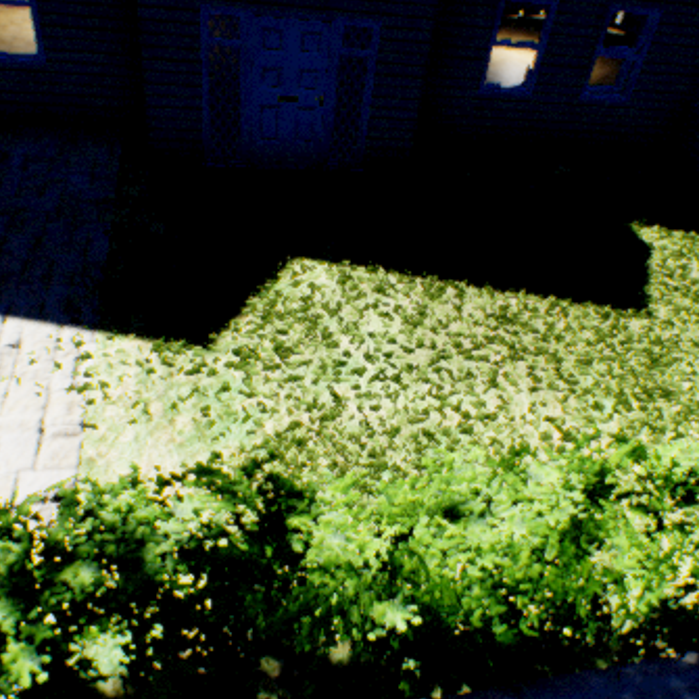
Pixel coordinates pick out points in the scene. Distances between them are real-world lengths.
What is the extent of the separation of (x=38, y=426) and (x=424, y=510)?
398cm

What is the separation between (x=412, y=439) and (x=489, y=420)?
33.0 inches

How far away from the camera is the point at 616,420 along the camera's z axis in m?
7.03

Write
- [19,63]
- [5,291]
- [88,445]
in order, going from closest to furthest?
[88,445]
[5,291]
[19,63]

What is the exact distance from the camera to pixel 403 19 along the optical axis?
31.6 feet

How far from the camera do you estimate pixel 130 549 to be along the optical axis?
3.40m

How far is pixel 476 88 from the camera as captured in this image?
461 inches

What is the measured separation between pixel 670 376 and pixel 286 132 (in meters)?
6.59

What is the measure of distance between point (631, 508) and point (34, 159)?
9.38m

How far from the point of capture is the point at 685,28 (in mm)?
11711

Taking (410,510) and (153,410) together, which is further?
(153,410)

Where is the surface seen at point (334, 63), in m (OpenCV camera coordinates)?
(-0.20, -4.19, 9.85)

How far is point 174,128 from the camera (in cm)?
1004

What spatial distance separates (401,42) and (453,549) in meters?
8.43

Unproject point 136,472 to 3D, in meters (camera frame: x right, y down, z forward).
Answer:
(-1.10, 0.65, 3.52)

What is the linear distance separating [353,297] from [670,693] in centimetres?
529

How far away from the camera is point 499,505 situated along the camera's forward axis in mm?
3923

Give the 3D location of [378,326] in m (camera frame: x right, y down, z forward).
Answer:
(0.35, -0.26, 7.81)

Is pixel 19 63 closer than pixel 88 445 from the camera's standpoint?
No

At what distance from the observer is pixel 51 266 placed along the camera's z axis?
797cm

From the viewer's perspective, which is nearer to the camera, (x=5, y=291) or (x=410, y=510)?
(x=410, y=510)

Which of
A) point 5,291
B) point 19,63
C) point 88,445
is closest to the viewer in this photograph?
point 88,445

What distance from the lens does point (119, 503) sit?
3532mm
